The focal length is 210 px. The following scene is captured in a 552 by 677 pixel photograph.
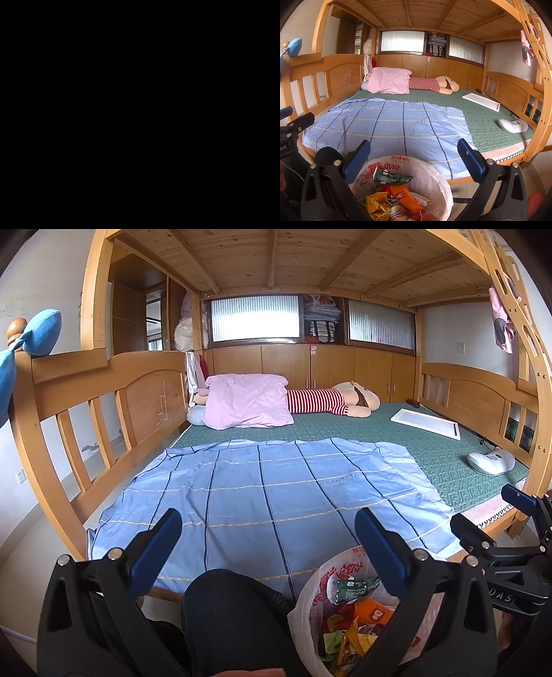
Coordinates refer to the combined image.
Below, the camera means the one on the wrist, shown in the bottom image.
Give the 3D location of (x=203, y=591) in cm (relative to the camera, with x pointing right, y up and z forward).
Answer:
(-8.3, -18.2, 22.3)

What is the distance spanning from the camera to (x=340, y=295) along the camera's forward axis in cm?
128.5

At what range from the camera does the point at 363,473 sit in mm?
668

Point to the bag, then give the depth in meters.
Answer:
[320, 587], 0.285 meters

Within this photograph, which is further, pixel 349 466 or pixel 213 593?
pixel 349 466

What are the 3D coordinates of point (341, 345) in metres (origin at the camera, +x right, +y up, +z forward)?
(0.621, 0.894, 1.555)

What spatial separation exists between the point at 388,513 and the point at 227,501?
0.442 meters

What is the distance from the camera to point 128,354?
0.611 metres

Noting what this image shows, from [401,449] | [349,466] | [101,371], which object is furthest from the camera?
[401,449]

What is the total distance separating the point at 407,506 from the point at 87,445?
2424 mm

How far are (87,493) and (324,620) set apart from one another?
656 millimetres

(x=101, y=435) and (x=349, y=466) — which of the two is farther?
(x=349, y=466)

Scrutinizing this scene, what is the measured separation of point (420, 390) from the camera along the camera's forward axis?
1577 mm

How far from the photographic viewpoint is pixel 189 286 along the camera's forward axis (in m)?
1.082

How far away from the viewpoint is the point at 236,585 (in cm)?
23.7

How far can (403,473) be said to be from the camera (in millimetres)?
633

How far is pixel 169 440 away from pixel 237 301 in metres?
1.260

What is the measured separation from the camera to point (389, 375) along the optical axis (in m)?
1.599
